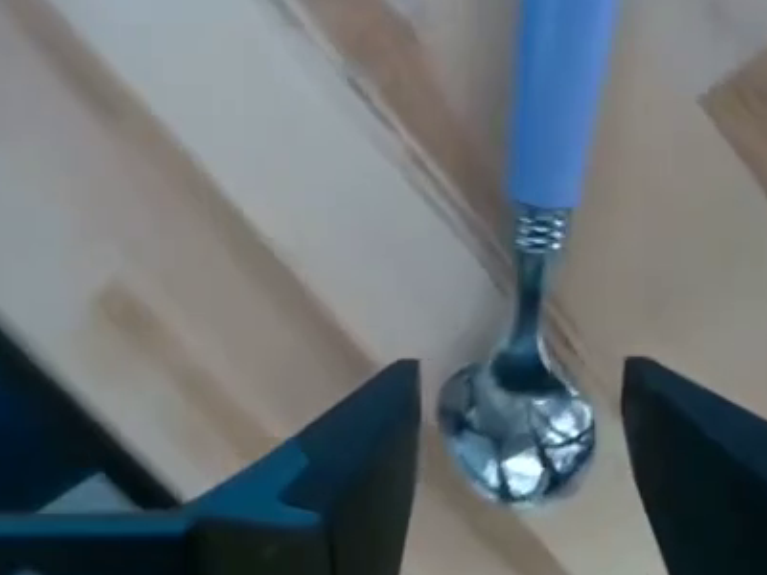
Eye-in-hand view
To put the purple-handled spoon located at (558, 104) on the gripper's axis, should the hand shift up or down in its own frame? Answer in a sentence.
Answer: For pointing at the purple-handled spoon located at (558, 104), the required vertical shift in gripper coordinates is up.
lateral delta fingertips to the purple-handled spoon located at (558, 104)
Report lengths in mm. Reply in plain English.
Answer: 5 millimetres right to line up with the purple-handled spoon located at (558, 104).
